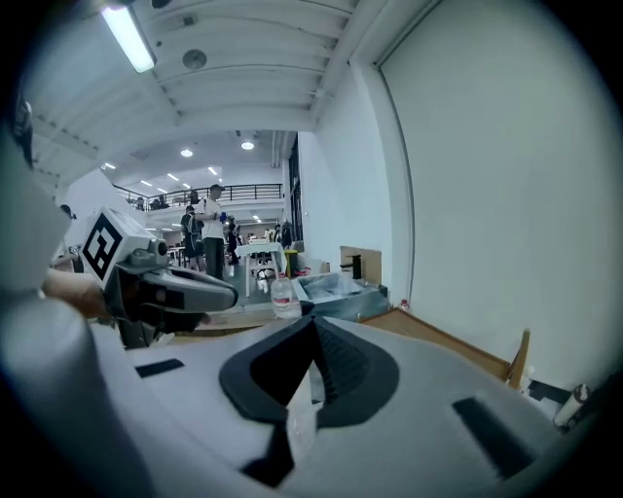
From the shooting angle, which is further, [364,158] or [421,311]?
[364,158]

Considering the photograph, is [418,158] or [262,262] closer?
[418,158]

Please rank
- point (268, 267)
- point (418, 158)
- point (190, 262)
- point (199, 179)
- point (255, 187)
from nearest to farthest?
point (418, 158)
point (268, 267)
point (190, 262)
point (199, 179)
point (255, 187)

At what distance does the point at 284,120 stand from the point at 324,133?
62.7cm

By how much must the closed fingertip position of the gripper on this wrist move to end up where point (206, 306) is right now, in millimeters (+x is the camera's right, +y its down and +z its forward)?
(-102, 12, 21)

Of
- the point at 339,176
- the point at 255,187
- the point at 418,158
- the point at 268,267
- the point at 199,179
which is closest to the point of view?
the point at 418,158

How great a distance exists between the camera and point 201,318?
5.92 inches

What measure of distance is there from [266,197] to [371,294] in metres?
7.402

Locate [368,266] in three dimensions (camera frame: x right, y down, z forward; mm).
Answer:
(405, 156, 1009)

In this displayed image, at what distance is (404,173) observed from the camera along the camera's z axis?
793 millimetres

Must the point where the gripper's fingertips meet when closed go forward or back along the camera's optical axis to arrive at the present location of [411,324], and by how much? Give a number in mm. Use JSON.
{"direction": "forward", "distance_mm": 500}

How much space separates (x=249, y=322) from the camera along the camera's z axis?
4.897 feet

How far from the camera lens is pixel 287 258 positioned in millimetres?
3058

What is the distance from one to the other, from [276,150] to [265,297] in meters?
6.446

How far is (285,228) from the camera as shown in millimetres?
5723

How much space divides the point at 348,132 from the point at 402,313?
4.830 ft

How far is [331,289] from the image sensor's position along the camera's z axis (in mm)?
1183

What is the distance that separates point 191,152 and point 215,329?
7.233 metres

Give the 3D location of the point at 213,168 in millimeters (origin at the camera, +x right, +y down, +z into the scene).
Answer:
(-4509, -3472, 5583)

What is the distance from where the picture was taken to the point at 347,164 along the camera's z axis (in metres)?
1.217

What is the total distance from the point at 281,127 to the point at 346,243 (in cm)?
187.2

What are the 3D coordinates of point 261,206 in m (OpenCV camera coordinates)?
(-2.539, -1.891, 7.050)

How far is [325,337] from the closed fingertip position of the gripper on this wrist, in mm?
26

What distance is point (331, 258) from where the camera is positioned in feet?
5.742

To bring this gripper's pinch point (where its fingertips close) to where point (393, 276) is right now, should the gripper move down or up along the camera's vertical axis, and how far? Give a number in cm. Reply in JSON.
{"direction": "down", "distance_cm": 14.1}

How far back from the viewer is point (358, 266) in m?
1.005

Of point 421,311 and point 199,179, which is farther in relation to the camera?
point 199,179
